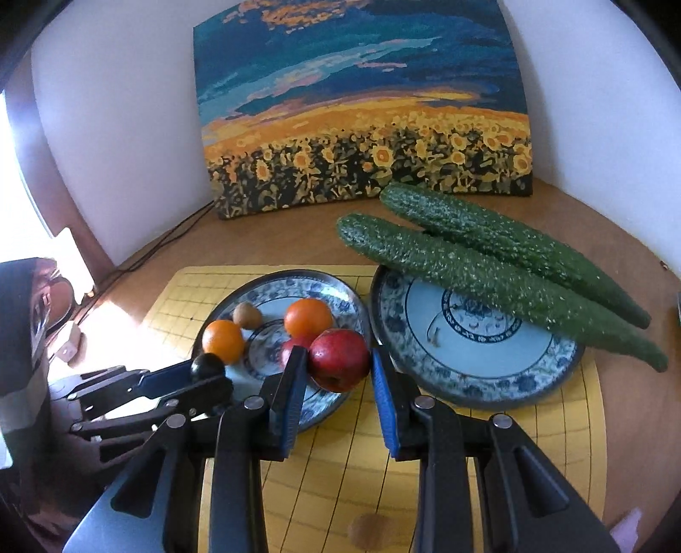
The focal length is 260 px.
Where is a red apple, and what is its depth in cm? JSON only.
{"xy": [339, 360], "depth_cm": 11.0}
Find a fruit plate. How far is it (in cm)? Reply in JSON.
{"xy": [336, 298], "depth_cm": 21.0}
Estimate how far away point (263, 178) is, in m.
0.35
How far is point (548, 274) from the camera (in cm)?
14.2
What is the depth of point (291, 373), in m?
0.10
